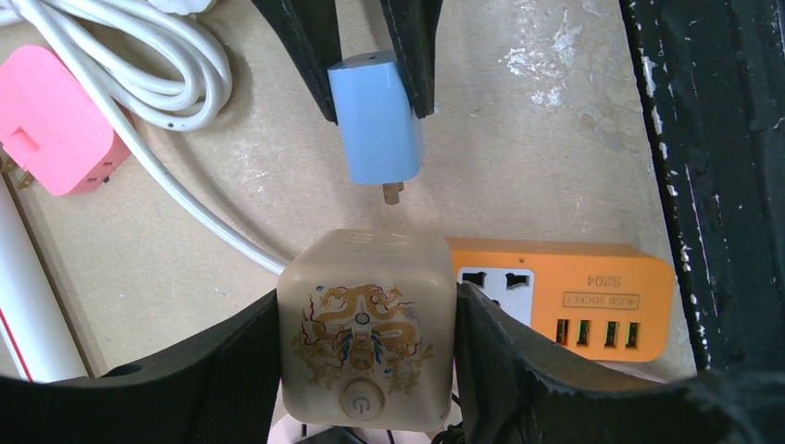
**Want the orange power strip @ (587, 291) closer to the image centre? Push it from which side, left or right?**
Right.

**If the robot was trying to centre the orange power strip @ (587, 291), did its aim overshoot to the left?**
Yes.

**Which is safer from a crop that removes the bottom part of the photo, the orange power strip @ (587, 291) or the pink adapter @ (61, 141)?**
The pink adapter.

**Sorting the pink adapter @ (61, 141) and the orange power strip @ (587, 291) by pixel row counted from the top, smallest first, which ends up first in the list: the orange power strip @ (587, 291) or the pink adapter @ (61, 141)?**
The pink adapter.

